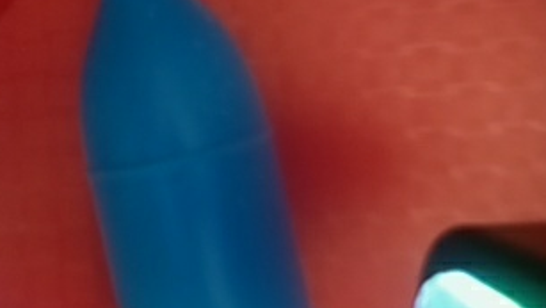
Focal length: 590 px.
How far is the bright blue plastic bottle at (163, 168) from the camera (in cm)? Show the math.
Physical size: about 3.5 cm
Opposite edges: (93, 185), (271, 144)
Size in the image = sqrt((271 - 93)^2 + (185 - 144)^2) = 183 px
Distance from the camera = focal length * physical size / size in the image = 590 * 3.5 / 183 = 11.3 cm
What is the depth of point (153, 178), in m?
0.11
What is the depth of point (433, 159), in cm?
12.8
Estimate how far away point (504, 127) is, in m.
0.13
